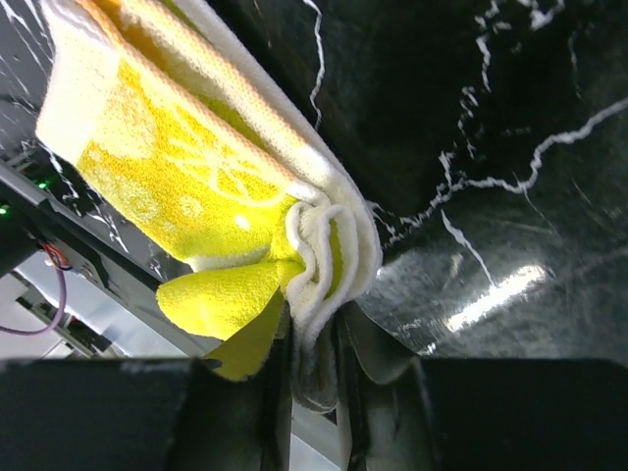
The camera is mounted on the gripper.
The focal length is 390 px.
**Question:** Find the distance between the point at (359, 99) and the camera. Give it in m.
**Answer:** 0.100

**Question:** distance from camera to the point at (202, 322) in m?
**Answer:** 0.169

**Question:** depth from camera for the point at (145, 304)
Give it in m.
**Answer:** 0.367

